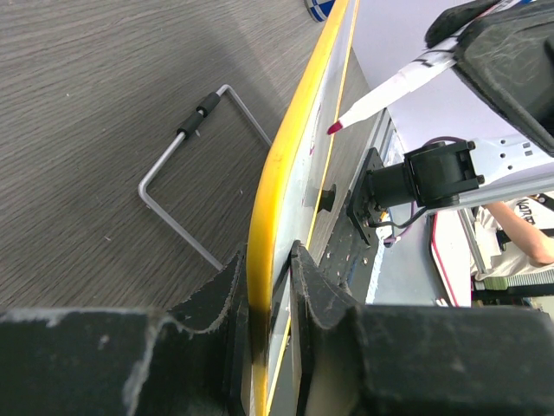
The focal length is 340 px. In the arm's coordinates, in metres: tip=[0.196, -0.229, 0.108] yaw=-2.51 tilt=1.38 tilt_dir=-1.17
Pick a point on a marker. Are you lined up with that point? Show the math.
Marker: pixel (435, 60)
Going straight down, the gripper lands at: (147, 279)
Error right in the picture ≈ 0.001 m
Error up in the picture ≈ 0.060 m
Picture right, in the arm's axes = (cos(yaw), sin(yaw)) = (cos(-2.51), sin(-2.51)) = (-0.807, -0.590)
Picture up, in the arm's axes = (-sin(yaw), cos(yaw)) = (0.590, -0.807)
Move = error right × picture right + error up × picture up = 0.001 × (-0.807, -0.590) + 0.060 × (0.590, -0.807) = (0.035, -0.049) m
Target = tip + move = (0.196, -0.229) + (0.035, -0.049) = (0.231, -0.278) m
Length of the move = √(0.035² + (-0.049)²) = 0.060 m
Lined up (within 0.02 m)? 0.060 ≥ 0.02, so no
